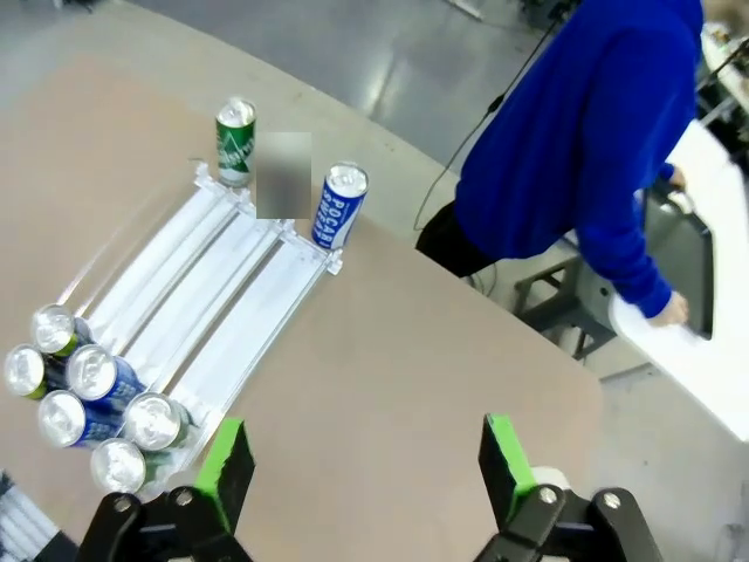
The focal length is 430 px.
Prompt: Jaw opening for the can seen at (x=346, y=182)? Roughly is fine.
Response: ~5 centimeters.

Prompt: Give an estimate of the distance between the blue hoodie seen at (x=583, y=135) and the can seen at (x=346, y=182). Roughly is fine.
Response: ~36 centimeters.

